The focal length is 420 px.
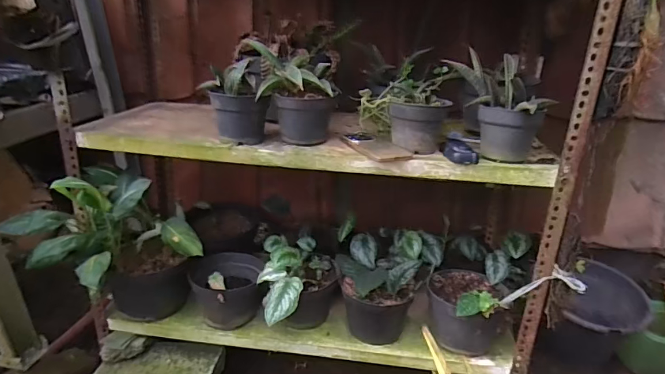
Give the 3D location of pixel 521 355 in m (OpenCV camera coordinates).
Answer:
(0.396, 0.355, 0.891)

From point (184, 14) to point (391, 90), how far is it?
703 millimetres

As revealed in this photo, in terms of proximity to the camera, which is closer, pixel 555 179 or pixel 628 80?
pixel 628 80

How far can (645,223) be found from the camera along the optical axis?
1228mm

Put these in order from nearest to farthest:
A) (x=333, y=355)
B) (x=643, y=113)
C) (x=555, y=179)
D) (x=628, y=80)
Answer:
(x=628, y=80) → (x=555, y=179) → (x=333, y=355) → (x=643, y=113)

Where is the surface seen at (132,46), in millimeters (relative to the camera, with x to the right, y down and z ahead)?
(-608, -427, 1292)

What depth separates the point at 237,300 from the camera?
1054mm

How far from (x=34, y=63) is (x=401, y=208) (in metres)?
1.000

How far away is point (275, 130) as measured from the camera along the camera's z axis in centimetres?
86.8

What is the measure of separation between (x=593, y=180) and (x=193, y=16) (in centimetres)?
121.8

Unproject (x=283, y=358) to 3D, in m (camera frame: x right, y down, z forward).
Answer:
(-0.140, 0.495, 1.222)

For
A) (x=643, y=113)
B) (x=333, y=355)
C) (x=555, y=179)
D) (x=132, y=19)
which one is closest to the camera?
(x=555, y=179)

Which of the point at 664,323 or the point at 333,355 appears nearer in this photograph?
the point at 333,355

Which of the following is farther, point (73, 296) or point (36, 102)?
point (73, 296)

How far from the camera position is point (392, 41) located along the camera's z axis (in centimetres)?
118.6

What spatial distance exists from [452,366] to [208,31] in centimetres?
109.9

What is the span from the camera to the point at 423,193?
52.71 inches

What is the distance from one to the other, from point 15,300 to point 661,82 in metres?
1.667

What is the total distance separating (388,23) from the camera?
1.174m

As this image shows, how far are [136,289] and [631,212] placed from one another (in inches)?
53.78

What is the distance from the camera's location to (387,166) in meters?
0.778

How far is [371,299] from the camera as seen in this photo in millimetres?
953

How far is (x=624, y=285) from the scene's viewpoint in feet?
3.660
